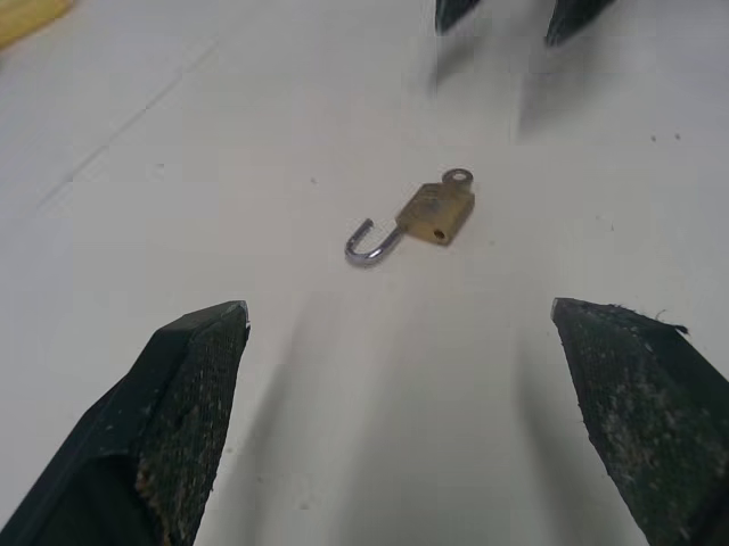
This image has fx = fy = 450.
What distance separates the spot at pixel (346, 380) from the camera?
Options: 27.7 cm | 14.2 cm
14.2 cm
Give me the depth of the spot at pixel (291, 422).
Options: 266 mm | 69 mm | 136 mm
136 mm
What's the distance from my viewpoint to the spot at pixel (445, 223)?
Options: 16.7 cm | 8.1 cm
16.7 cm
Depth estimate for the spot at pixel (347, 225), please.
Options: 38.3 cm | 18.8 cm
18.8 cm
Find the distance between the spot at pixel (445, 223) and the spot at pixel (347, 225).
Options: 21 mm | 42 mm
42 mm
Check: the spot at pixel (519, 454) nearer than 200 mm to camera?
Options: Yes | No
Yes
